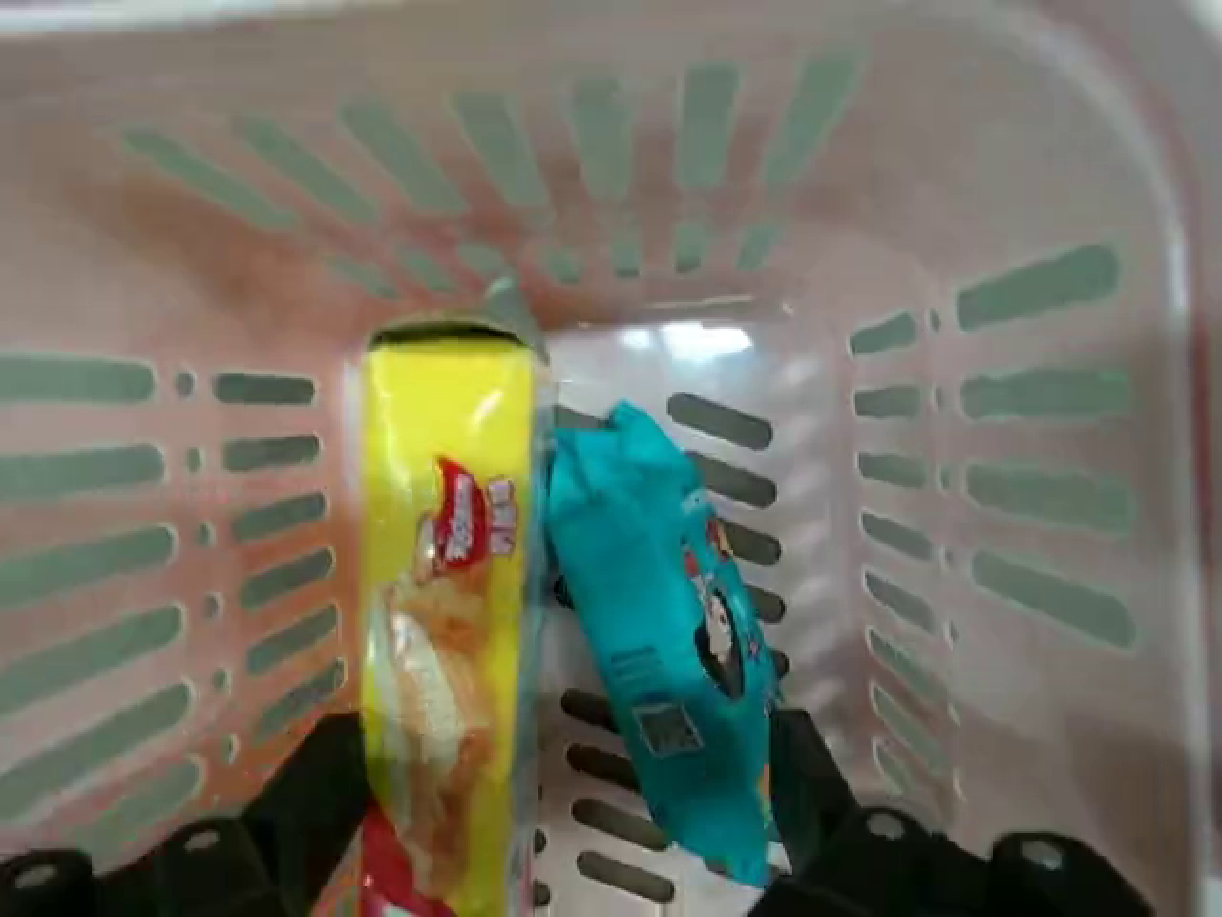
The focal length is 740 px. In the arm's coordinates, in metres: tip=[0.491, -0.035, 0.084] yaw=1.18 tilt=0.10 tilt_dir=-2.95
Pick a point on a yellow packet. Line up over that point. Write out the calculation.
Yellow packet: pixel (451, 631)
Spot straight below the gripper: (589, 664)
Gap right in the picture ≈ -0.021 m
Gap up in the picture ≈ 0.023 m
Picture right, in the arm's axes = (cos(yaw), sin(yaw)) = (cos(1.18), sin(1.18)) = (0.381, 0.925)
Picture up, in the arm's axes = (-sin(yaw), cos(yaw)) = (-0.925, 0.381)
Move = gap right × picture right + gap up × picture up = -0.021 × (0.381, 0.925) + 0.023 × (-0.925, 0.381) = (-0.029, -0.011) m
Target = tip + move = (0.491, -0.035) + (-0.029, -0.011) = (0.462, -0.046) m
Distance to move = √((-0.029)² + (-0.011)²) = 0.031 m
Lined up to begin with (within 0.02 m)? 0.031 ≥ 0.02, so no
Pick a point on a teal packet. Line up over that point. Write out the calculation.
Teal packet: pixel (667, 631)
Spot straight below the gripper: (589, 664)
Gap right in the picture ≈ 0.021 m
Gap up in the picture ≈ 0.011 m
Picture right, in the arm's axes = (cos(yaw), sin(yaw)) = (cos(1.18), sin(1.18)) = (0.381, 0.925)
Picture up, in the arm's axes = (-sin(yaw), cos(yaw)) = (-0.925, 0.381)
Move = gap right × picture right + gap up × picture up = 0.021 × (0.381, 0.925) + 0.011 × (-0.925, 0.381) = (-0.002, 0.024) m
Target = tip + move = (0.491, -0.035) + (-0.002, 0.024) = (0.489, -0.011) m
Distance to move = √((-0.002)² + 0.024²) = 0.024 m
Lined up to begin with (within 0.02 m)? 0.024 ≥ 0.02, so no
